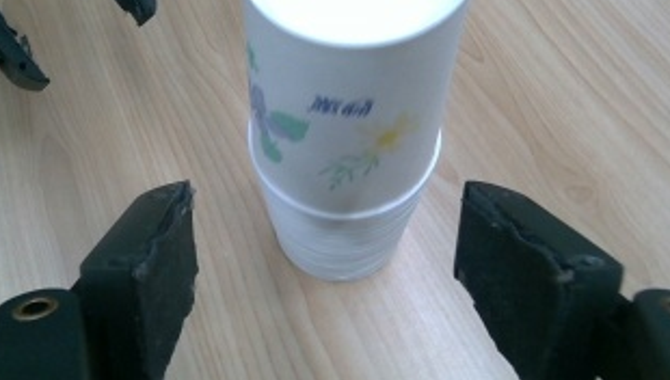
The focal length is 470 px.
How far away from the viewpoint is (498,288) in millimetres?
87

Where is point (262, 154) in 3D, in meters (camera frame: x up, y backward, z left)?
(0.012, -0.163, 0.025)

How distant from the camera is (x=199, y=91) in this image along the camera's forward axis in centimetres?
31.2

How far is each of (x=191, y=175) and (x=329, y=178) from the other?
6.42 inches

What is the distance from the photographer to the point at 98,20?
0.337 meters

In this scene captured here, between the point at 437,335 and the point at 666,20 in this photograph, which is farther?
the point at 666,20

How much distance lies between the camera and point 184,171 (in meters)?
0.289

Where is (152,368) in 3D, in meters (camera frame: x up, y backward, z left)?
(-0.027, -0.070, 0.028)

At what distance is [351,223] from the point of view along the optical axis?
0.176 meters

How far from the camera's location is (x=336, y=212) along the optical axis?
17.0 centimetres

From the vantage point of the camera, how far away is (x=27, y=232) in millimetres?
272

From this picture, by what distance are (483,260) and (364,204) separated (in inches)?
2.99

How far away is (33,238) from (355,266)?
0.649ft

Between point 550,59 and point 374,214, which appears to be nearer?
point 374,214

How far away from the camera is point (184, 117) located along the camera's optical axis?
0.304 m

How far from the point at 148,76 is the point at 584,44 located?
296 mm

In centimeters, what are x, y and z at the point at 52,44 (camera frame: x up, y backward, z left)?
(10.8, -32.8, 20.9)

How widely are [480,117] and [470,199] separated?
0.223 meters

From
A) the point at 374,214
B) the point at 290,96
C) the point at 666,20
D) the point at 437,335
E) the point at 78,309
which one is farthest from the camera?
the point at 666,20

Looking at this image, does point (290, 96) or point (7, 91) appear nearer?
point (290, 96)

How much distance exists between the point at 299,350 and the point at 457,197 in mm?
126

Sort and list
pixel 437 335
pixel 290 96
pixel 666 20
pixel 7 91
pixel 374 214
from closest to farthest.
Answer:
pixel 290 96, pixel 374 214, pixel 437 335, pixel 7 91, pixel 666 20

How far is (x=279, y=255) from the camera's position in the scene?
26.9 centimetres
